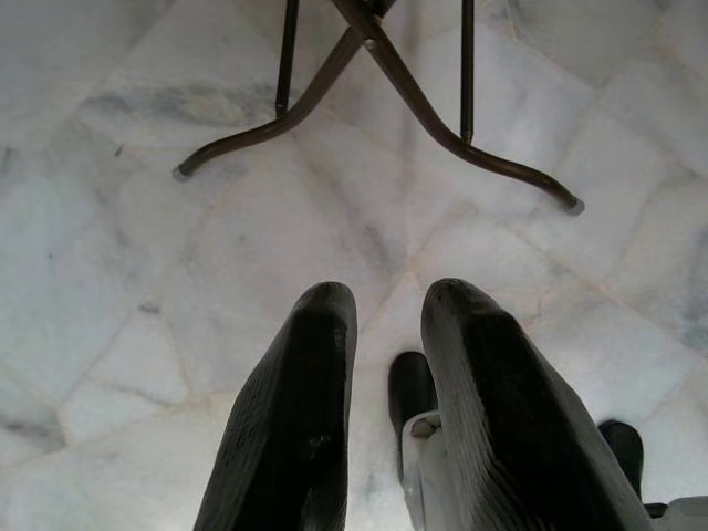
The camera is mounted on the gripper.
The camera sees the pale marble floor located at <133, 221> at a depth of 72.6 cm.
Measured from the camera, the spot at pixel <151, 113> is 79.1 cm away.
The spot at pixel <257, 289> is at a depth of 69.3 cm.
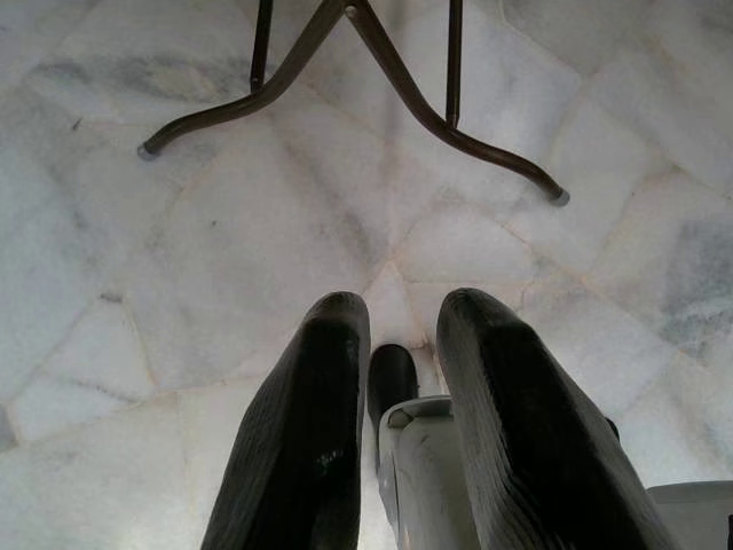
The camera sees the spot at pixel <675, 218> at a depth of 71.2 cm.
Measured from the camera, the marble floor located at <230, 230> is 68.7 cm away.
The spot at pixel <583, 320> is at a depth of 67.7 cm.
